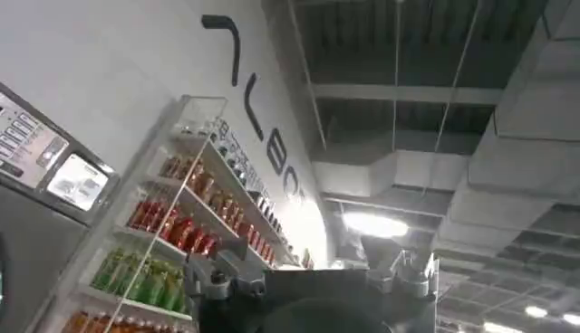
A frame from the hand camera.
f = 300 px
Q: what depth is the point at (84, 279) at
Reply in plain English.
A: The picture puts the point at (84, 279) at a depth of 1.53 metres.
Q: what depth is the point at (228, 45) at
Reply in plain English.
A: The picture puts the point at (228, 45) at a depth of 2.70 metres.
Q: what depth is the point at (131, 109) at
Reply in plain English.
A: The picture puts the point at (131, 109) at a depth of 1.80 metres.
